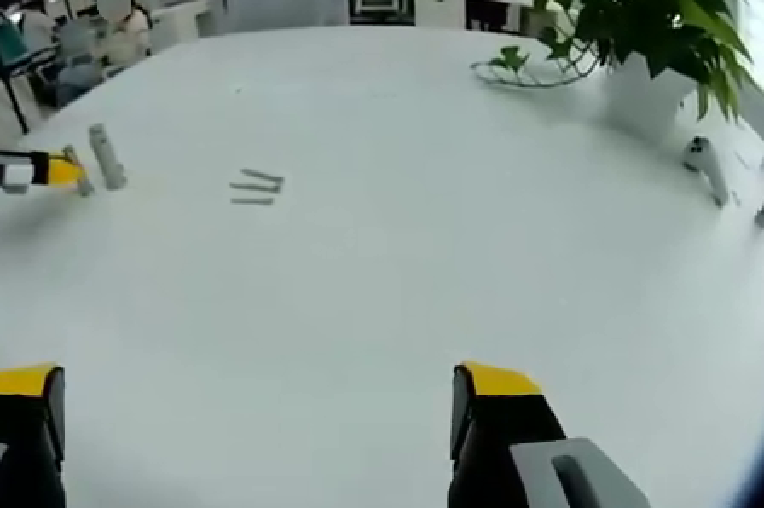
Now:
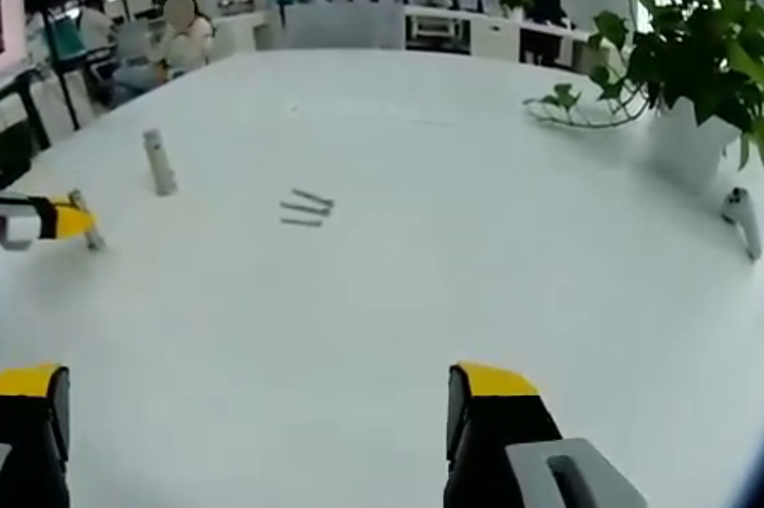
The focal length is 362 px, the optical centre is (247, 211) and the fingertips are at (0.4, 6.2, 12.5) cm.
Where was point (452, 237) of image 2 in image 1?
[407, 204]
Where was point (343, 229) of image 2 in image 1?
[295, 206]
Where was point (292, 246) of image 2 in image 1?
[245, 228]
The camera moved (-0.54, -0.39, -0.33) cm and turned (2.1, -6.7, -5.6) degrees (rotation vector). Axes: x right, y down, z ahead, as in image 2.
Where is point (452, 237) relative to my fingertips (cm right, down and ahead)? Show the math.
Match in image 1: (407, 204)
Lens distortion: too large to triangulate
Estimated depth ≈ 27.0 cm
Right of the camera ≈ 17.3 cm
Down from the camera ≈ 2.2 cm
Offset = (right, down, depth) − fingertips = (17.3, 2.2, 27.0) − (0.4, 6.2, 12.5) = (16.9, -4.0, 14.5) cm
Between the fingers? no
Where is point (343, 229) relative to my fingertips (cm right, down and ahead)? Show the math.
Match in image 1: (295, 206)
Lens distortion: small
With the camera's turn undone = (295, 206) rotated by (-2.1, 6.7, 5.6) degrees = (339, 226)
Parallax in x = 339 − 343 = -4 px, too small to triangulate
Estimated depth ≈ 30.8 cm
Right of the camera ≈ 8.4 cm
Down from the camera ≈ 1.5 cm
Offset = (right, down, depth) − fingertips = (8.4, 1.5, 30.8) − (0.4, 6.2, 12.5) = (8.0, -4.7, 18.3) cm
Between the fingers? no
